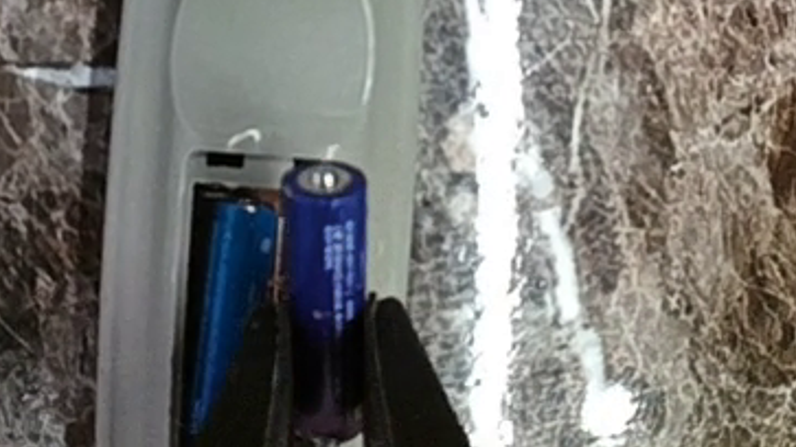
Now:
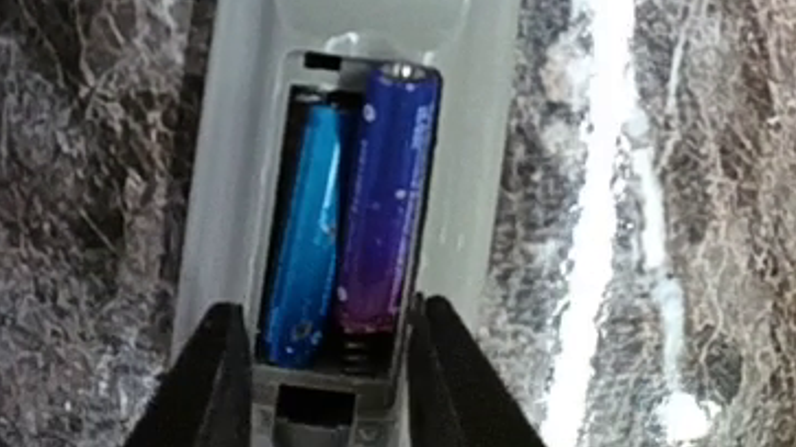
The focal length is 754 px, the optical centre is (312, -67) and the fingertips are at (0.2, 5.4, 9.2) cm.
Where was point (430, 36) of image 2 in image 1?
[333, 129]
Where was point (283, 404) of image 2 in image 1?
out of view
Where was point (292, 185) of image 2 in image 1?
[204, 281]
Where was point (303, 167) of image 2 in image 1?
[214, 263]
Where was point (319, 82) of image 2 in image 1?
[223, 179]
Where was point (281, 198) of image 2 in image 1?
[193, 295]
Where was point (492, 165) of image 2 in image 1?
[402, 243]
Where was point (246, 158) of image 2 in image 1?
[155, 260]
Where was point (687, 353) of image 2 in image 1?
[610, 395]
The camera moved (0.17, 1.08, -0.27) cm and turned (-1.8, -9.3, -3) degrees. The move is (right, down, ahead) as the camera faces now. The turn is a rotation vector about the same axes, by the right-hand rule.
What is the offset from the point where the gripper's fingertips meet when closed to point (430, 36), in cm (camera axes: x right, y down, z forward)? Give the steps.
Match in image 1: (333, 129)
Lens distortion: small
Corrected for the turn = (333, 129) rotated by (1.8, 9.3, 3) degrees = (447, 111)
Disparity in y = 111 - 36 = 75 px
Pixels from centre = 111 - (-67) = 178 px
Depth = (focal length * move down - pixels from centre * move ahead) / disparity = (754 * 1.08 - 178 * (-0.27)) / 75 = (814.32 - (-48.06)) / 75 = 862.38 / 75 = 11.5 cm
Right of the camera = (x - centre x) * depth / focal length = (430 - 312) * 11.5 / 754 = 1.8 cm
Down from the camera = (y - centre y) * depth / focal length = (36 - (-67)) * 11.5 / 754 = 1.6 cm
Offset = (right, down, depth) - fingertips = (1.8, 1.6, 11.5) - (0.2, 5.4, 9.2) = (1.6, -3.8, 2.3) cm
Between the fingers? no
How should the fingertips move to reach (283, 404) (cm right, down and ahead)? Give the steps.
Match in image 1: out of view, so can't triangulate
Estimated depth: about 10.1 cm
Right of the camera: about -0.4 cm
Down from the camera: about 7.3 cm
Offset = (right, down, depth) - fingertips = (-0.4, 7.3, 10.1) - (0.2, 5.4, 9.2) = (-0.6, 1.9, 0.9) cm
Between the fingers? no
